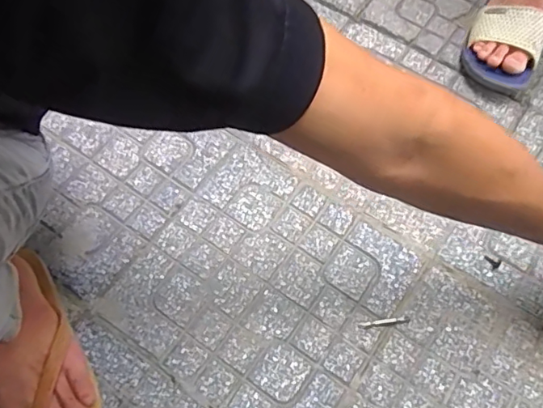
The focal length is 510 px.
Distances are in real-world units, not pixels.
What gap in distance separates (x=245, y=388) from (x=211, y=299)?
0.361 feet

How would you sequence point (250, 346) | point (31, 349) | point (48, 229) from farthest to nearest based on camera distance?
point (48, 229)
point (250, 346)
point (31, 349)

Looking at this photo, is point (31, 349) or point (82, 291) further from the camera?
point (82, 291)

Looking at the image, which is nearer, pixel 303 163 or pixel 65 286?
pixel 65 286

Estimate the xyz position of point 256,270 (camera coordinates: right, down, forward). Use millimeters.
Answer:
(-19, 83, 633)

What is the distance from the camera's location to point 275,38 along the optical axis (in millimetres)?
232

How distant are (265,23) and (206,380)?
0.448m

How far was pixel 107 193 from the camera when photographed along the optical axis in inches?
26.66

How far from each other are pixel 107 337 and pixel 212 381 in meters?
0.132

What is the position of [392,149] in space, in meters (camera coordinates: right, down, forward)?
(0.073, -0.033, 0.308)

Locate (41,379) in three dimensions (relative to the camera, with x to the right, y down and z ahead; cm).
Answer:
(-23.4, 17.8, 52.1)

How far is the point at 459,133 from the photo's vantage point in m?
0.319

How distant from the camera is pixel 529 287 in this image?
2.061 ft

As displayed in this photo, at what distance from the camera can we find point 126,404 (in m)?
0.559

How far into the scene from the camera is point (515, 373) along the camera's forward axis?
1.912 feet

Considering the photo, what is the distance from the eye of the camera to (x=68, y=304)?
0.605 m

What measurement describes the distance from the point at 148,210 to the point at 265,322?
0.211 metres

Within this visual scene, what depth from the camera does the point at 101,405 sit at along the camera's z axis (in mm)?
553

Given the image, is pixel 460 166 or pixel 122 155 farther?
pixel 122 155

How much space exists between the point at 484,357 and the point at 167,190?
1.444ft

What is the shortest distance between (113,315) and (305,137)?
16.45 inches

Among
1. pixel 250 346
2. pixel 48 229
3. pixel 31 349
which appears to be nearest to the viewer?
pixel 31 349

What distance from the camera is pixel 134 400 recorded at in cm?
56.1
